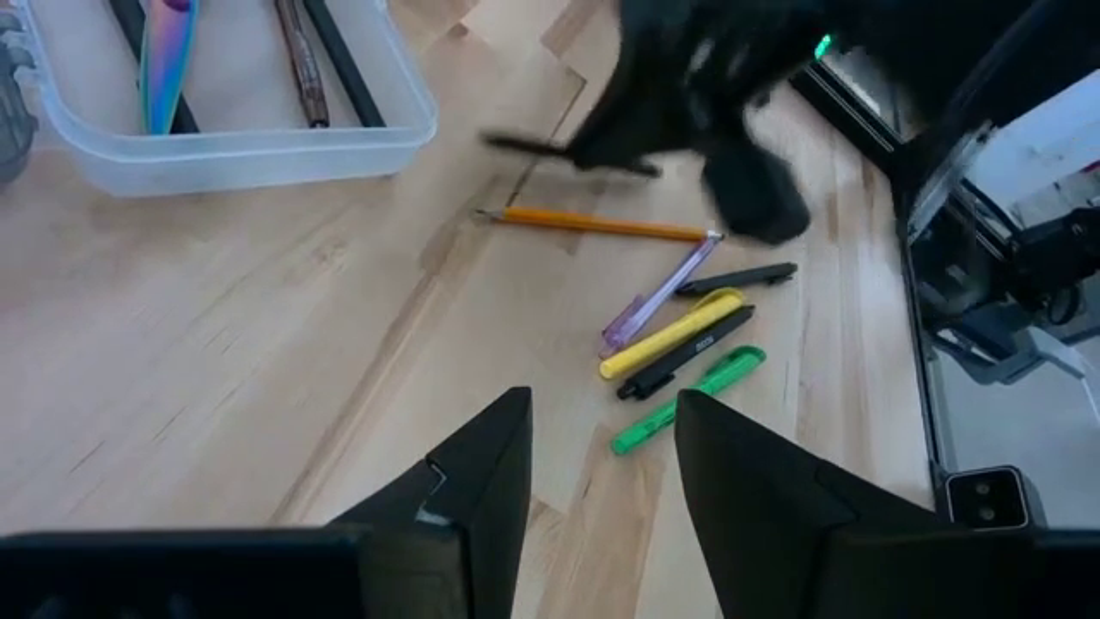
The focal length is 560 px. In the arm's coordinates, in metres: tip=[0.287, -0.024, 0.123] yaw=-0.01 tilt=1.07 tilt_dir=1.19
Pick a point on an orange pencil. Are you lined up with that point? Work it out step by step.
Orange pencil: pixel (602, 224)
Where the gripper would land if lowered vertically: (391, 538)
Gap right in the image ~ 0.089 m
Gap up in the image ~ 0.181 m
Image right, in the arm's axes = (cos(yaw), sin(yaw)) = (cos(-0.01), sin(-0.01)) = (1.000, -0.010)
Image up, in the arm's axes = (-sin(yaw), cos(yaw)) = (0.010, 1.000)
Move = gap right * image right + gap up * image up = 0.089 * (1.000, -0.010) + 0.181 * (0.010, 1.000) = (0.091, 0.180) m
Target = tip + move = (0.287, -0.024) + (0.091, 0.180) = (0.378, 0.156) m
Length of the move = sqrt(0.091**2 + 0.180**2) = 0.202 m
Lined up (within 0.02 m)? 0.202 >= 0.02, so no
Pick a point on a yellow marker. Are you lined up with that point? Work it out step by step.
Yellow marker: pixel (674, 336)
Where the gripper would land if lowered vertically: (391, 538)
Gap right in the image ~ 0.134 m
Gap up in the image ~ 0.118 m
Image right, in the arm's axes = (cos(yaw), sin(yaw)) = (cos(-0.01), sin(-0.01)) = (1.000, -0.010)
Image up, in the arm's axes = (-sin(yaw), cos(yaw)) = (0.010, 1.000)
Move = gap right * image right + gap up * image up = 0.134 * (1.000, -0.010) + 0.118 * (0.010, 1.000) = (0.135, 0.117) m
Target = tip + move = (0.287, -0.024) + (0.135, 0.117) = (0.422, 0.093) m
Length of the move = sqrt(0.135**2 + 0.117**2) = 0.179 m
Lined up (within 0.02 m)? 0.179 >= 0.02, so no
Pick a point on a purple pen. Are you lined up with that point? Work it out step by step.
Purple pen: pixel (659, 293)
Where the gripper would land if lowered vertically: (391, 538)
Gap right in the image ~ 0.128 m
Gap up in the image ~ 0.147 m
Image right, in the arm's axes = (cos(yaw), sin(yaw)) = (cos(-0.01), sin(-0.01)) = (1.000, -0.010)
Image up, in the arm's axes = (-sin(yaw), cos(yaw)) = (0.010, 1.000)
Move = gap right * image right + gap up * image up = 0.128 * (1.000, -0.010) + 0.147 * (0.010, 1.000) = (0.129, 0.146) m
Target = tip + move = (0.287, -0.024) + (0.129, 0.146) = (0.416, 0.122) m
Length of the move = sqrt(0.129**2 + 0.146**2) = 0.195 m
Lined up (within 0.02 m)? 0.195 >= 0.02, so no
